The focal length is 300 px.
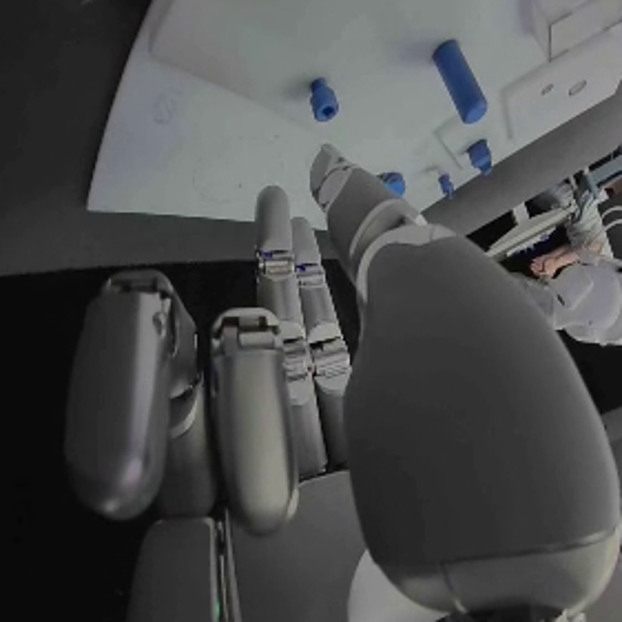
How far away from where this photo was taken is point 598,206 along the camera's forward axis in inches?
37.53

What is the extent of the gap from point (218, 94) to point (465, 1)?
13.7 cm

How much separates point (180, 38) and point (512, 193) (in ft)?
2.034

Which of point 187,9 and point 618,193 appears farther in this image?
point 618,193

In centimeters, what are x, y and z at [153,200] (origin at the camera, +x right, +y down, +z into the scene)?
(-11.4, -6.0, 19.6)

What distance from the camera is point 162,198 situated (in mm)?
199

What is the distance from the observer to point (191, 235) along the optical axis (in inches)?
10.56

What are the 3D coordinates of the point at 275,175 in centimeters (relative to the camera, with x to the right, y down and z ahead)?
(-2.9, -8.2, 22.1)

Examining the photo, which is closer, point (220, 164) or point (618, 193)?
point (220, 164)

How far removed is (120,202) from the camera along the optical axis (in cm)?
18.4

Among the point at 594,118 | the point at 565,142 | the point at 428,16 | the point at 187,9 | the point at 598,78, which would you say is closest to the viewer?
the point at 187,9

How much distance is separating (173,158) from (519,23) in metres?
0.229

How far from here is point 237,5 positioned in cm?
9.4

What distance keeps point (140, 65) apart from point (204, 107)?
0.041 metres

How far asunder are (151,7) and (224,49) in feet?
0.116

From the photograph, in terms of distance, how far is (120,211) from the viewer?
0.192 m

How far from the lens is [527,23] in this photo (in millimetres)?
121

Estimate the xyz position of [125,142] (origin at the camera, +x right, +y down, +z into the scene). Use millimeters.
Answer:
(-107, -71, 143)

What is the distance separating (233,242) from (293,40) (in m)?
0.211

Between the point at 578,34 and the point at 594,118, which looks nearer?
the point at 578,34

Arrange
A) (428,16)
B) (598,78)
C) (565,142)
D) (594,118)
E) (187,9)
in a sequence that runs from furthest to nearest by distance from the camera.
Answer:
(565,142), (594,118), (598,78), (428,16), (187,9)

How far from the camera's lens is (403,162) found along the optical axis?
10.22 inches

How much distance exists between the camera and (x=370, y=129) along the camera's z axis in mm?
199
